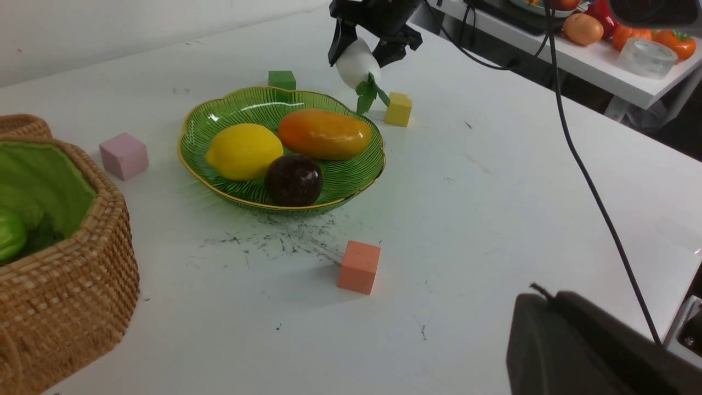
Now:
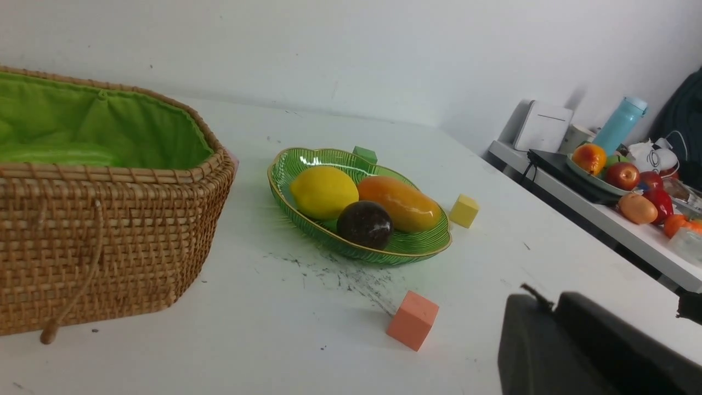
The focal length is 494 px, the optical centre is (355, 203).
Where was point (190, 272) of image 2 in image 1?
[126, 307]
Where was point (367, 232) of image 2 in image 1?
[296, 190]
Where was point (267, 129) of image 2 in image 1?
[173, 77]
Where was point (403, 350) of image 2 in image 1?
[356, 298]
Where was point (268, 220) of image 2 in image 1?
[197, 199]
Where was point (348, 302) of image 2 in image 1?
[295, 265]
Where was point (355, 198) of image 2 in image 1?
[278, 151]
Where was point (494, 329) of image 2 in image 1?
[442, 239]
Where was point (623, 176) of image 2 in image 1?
out of view
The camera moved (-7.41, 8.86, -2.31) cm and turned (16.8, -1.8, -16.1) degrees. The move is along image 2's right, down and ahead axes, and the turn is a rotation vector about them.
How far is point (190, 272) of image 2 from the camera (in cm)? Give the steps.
Same point in image 1: (126, 307)
Lens distortion: small
With the camera's turn undone = (126, 307) rotated by (-16.8, 1.8, 16.1) degrees = (82, 393)
Parallax in y = 393 - 272 = 121 px
Pixels from centre = 393 - 203 = 190 px
Depth = (focal length × move down - pixels from centre × move ahead) / parallax = (494 × 8.86 - 190 × (-2.31)) / 121 = (4376.84 - (-438.9)) / 121 = 4815.74 / 121 = 39.8 cm
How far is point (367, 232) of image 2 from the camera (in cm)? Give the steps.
Same point in image 1: (296, 190)
Lens distortion: small
With the camera's turn undone = (296, 190) rotated by (-16.8, 1.8, 16.1) degrees = (295, 321)
Parallax in y = 321 - 232 = 89 px
Pixels from centre = 321 - 203 = 118 px
Depth = (focal length × move down - pixels from centre × move ahead) / parallax = (494 × 8.86 - 118 × (-2.31)) / 89 = (4376.84 - (-272.58)) / 89 = 4649.42 / 89 = 52.2 cm
